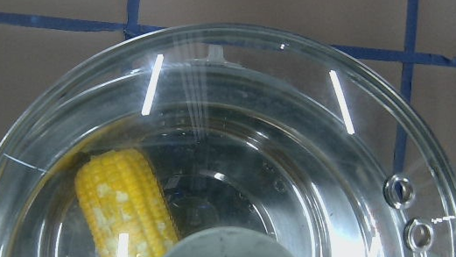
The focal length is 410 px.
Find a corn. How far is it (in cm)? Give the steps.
Pixel: (118, 192)
Opposite edges: (97, 250), (172, 221)
Size in pixels = √((172 − 97)² + (250 − 221)²) = 80 px
Real size ≈ 4.9 cm
Depth = focal length × real size / size in pixels = 410 × 4.9 / 80 = 25.1 cm
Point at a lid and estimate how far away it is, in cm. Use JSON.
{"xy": [272, 96], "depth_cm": 22.1}
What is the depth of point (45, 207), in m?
0.223
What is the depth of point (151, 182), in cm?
25.1
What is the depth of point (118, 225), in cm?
23.9
